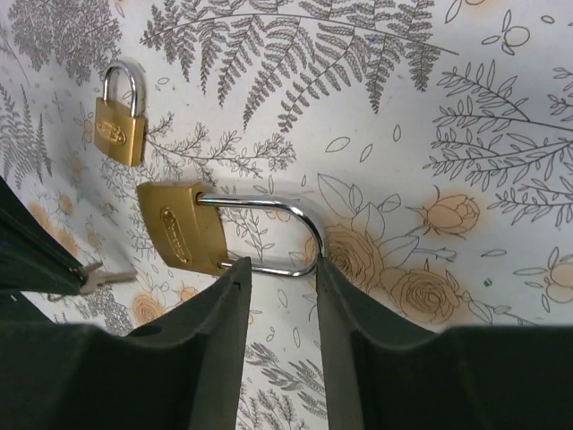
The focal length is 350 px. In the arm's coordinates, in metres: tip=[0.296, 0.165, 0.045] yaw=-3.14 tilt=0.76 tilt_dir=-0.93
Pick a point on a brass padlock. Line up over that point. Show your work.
Brass padlock: at (120, 124)
Spot straight below the gripper: (311, 244)
Gap right in the picture ≈ -0.121 m
Gap up in the picture ≈ 0.055 m
Picture right, in the arm's axes = (cos(yaw), sin(yaw)) = (cos(-3.14), sin(-3.14)) = (-1.000, -0.002)
Picture up, in the arm's axes = (-sin(yaw), cos(yaw)) = (0.002, -1.000)
Move = gap right * picture right + gap up * picture up = -0.121 * (-1.000, -0.002) + 0.055 * (0.002, -1.000) = (0.121, -0.055) m
Target = tip + move = (0.296, 0.165) + (0.121, -0.055) = (0.417, 0.110) m
Distance to move = sqrt(0.121^2 + (-0.055)^2) = 0.133 m
Lined up to begin with (within 0.02 m)? 0.133 >= 0.02, so no
